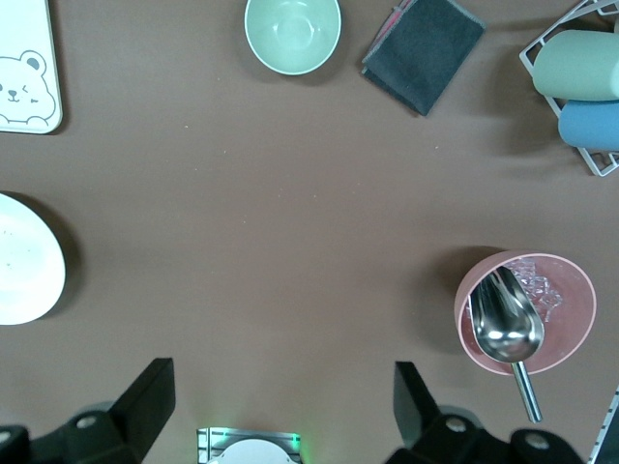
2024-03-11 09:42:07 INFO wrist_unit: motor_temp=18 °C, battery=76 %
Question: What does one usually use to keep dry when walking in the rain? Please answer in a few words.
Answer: An umbrella or a raincoat

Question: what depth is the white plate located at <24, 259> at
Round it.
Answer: about 59 cm

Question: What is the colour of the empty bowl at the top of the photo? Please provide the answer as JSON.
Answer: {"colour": "light green"}

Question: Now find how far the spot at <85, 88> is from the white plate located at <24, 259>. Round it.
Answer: about 29 cm

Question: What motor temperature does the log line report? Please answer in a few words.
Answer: 18 °C

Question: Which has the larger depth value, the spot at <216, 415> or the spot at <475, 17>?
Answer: the spot at <216, 415>

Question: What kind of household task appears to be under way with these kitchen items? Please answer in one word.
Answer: Tidying

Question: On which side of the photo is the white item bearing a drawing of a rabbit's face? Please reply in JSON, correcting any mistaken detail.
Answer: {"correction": "The drawing shows a bear's face, not a rabbit's.", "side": "left"}

